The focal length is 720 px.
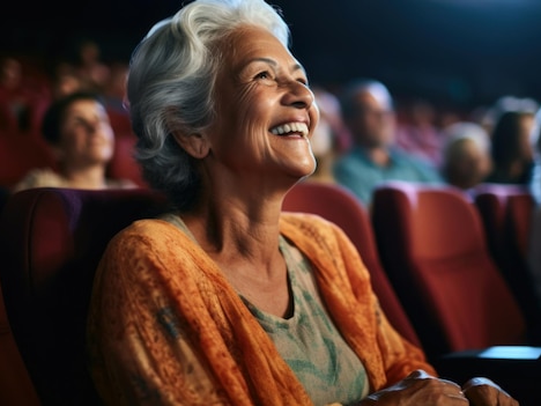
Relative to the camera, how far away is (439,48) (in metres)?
7.17

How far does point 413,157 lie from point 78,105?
1306mm

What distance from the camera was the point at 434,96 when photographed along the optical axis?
7374mm

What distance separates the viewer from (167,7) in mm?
5712

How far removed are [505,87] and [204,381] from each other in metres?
7.06

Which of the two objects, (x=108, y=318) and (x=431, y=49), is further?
(x=431, y=49)

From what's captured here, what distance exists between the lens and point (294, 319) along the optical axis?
2.85 ft

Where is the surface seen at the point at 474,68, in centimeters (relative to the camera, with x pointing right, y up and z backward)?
(211, 139, -737)

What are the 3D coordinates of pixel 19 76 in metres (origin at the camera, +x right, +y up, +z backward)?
(-1.51, 0.76, -4.41)

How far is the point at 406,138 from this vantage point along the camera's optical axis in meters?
4.33

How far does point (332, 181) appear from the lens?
2202 millimetres

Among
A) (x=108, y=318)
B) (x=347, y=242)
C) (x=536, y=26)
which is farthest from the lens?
(x=536, y=26)

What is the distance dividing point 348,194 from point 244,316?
1.61 ft

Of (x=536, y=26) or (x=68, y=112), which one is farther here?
(x=536, y=26)

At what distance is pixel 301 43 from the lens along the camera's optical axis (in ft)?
21.9

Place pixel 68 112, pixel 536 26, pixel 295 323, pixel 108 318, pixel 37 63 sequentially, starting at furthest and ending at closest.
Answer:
pixel 536 26 → pixel 37 63 → pixel 68 112 → pixel 295 323 → pixel 108 318

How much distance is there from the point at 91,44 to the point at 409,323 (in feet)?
11.6

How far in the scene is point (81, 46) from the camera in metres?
4.17

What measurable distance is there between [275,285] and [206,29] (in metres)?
0.33

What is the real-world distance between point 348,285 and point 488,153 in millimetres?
1837

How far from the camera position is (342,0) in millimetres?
5814

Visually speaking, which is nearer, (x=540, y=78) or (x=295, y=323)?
(x=295, y=323)

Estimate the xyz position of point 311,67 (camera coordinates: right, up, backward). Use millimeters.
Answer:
(398, 1311, -6961)
